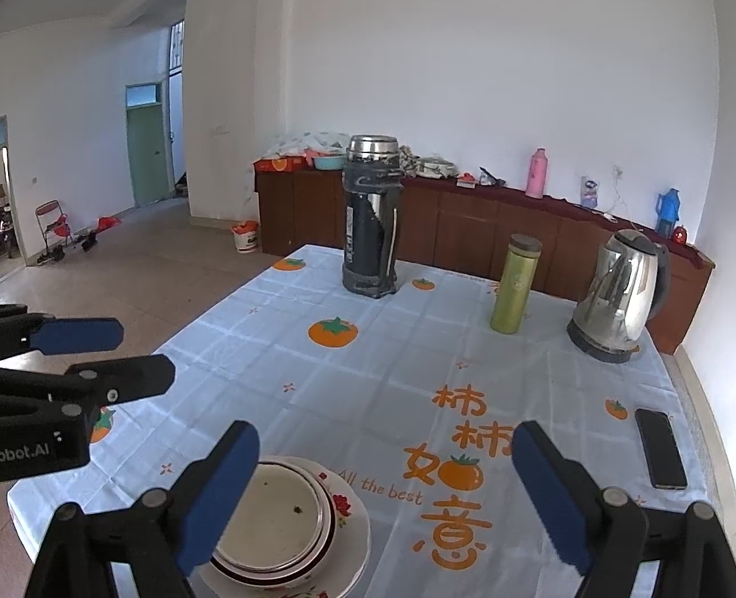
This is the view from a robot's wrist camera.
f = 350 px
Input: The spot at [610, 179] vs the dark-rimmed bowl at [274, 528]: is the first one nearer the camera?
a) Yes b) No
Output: b
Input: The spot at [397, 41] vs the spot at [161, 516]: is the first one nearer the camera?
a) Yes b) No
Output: b
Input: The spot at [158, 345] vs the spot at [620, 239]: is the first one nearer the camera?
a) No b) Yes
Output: a
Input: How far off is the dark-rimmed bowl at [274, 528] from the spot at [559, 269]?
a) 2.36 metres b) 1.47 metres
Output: a
